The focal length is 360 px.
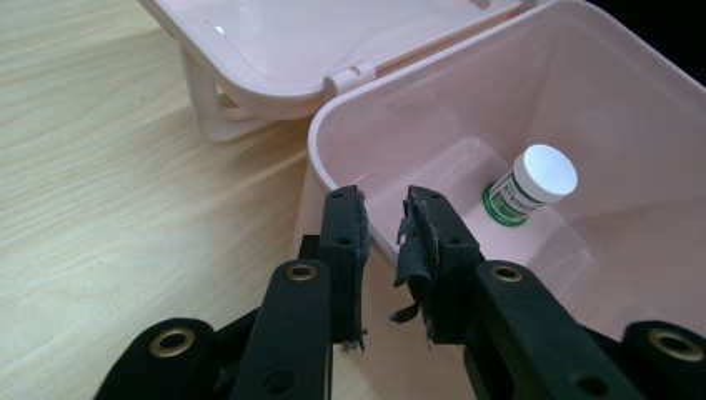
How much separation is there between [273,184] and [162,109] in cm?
9.9

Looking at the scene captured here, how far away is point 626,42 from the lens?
21.0 cm

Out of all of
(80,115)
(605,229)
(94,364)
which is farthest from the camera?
(605,229)

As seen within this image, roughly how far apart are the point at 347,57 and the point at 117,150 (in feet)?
0.55

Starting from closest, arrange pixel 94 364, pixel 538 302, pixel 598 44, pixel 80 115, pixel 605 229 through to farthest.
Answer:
pixel 538 302, pixel 94 364, pixel 598 44, pixel 80 115, pixel 605 229

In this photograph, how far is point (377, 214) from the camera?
10.11 inches

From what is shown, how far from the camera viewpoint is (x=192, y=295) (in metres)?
0.20

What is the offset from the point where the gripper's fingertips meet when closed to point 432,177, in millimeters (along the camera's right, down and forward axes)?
(53, -25, 175)

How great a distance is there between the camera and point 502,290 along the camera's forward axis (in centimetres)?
6.6

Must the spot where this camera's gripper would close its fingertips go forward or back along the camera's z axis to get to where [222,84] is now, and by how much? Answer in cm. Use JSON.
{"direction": "forward", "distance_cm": 2.8}

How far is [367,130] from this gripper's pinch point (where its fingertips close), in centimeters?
6.4

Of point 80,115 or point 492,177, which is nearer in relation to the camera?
point 80,115

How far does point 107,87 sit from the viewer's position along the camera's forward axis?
10.11 inches

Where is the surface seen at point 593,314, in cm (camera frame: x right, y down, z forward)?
(17.8, 8.4, 26.5)

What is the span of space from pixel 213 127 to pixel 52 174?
0.10 m

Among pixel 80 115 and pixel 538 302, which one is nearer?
pixel 538 302

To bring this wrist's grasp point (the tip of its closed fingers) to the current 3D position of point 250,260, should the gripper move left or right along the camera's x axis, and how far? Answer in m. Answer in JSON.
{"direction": "left", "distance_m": 0.073}

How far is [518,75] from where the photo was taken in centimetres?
24.6

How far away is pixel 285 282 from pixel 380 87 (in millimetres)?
88

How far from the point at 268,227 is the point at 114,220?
0.09 meters

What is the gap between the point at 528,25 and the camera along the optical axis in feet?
0.67

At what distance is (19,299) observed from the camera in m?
0.18

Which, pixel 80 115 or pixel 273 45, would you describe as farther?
pixel 80 115

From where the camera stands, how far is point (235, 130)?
0.24 metres

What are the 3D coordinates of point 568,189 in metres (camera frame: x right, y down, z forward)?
(0.142, -0.007, 0.236)

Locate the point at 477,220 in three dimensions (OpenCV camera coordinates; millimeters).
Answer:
(96, 16, 281)

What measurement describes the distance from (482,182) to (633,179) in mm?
100
